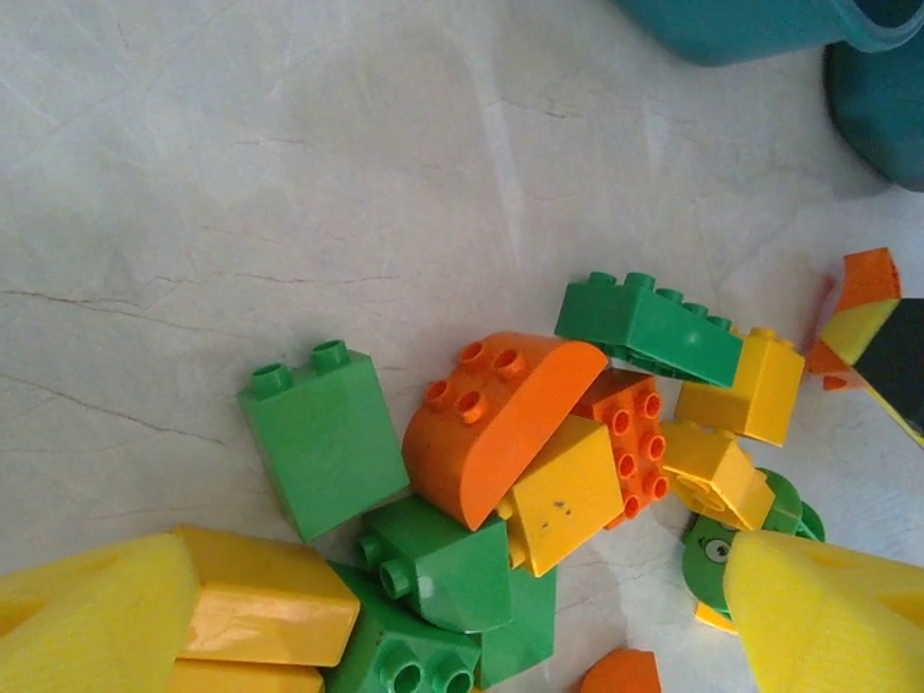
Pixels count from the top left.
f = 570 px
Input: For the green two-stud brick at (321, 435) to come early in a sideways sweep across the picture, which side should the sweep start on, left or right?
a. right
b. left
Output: b
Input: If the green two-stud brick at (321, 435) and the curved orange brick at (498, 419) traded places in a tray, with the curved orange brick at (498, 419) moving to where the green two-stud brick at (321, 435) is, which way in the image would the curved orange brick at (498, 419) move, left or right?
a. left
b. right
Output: a
